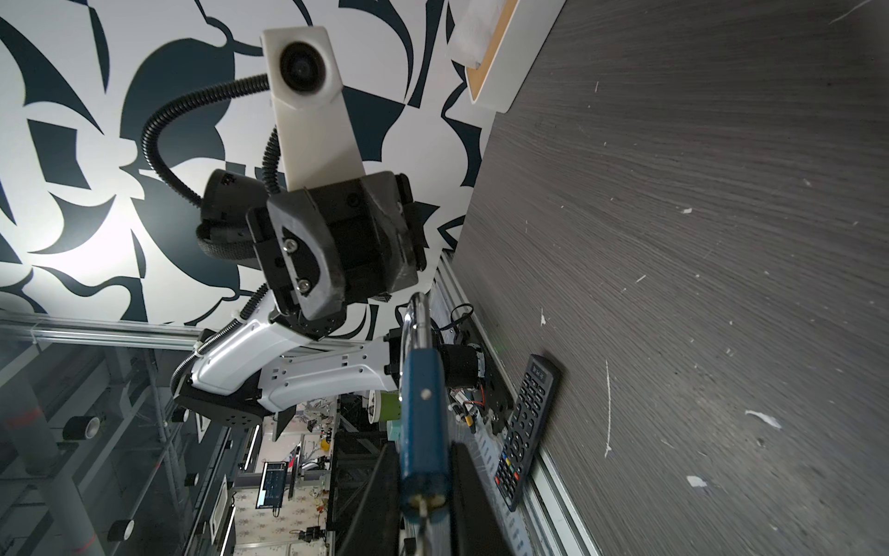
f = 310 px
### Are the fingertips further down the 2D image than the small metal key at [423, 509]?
no

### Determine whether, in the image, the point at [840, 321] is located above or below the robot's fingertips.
above

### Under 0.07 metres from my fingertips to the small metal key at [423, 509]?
yes

